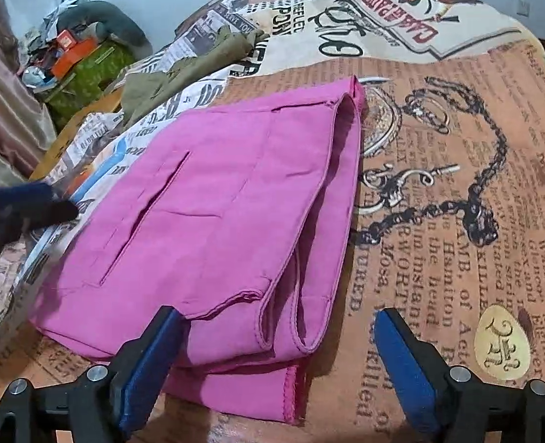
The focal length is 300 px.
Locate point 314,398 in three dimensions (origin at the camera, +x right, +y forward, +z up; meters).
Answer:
(0.015, 0.096, -0.064)

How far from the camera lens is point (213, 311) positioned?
107mm

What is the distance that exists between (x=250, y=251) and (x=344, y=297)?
0.150 ft

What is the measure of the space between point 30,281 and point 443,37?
0.516m

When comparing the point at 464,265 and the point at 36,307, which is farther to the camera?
the point at 36,307

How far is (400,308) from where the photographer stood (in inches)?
4.70

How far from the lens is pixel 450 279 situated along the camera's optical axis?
12.5 cm

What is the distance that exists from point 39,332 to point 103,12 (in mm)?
1791

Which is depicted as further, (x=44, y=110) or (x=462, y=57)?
(x=44, y=110)

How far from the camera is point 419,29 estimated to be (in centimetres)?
31.8

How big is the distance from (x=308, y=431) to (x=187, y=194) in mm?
139

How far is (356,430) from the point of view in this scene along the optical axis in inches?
3.28

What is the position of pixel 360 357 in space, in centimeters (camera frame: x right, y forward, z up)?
(3.5, 10.7, -5.3)

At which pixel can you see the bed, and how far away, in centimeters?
[506,255], 12.8 centimeters

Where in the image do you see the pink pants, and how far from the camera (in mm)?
(213, 226), 148 mm

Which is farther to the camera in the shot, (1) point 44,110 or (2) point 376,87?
(1) point 44,110

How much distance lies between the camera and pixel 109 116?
1.640ft

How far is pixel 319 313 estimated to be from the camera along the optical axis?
0.111 metres

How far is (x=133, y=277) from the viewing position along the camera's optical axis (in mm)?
139
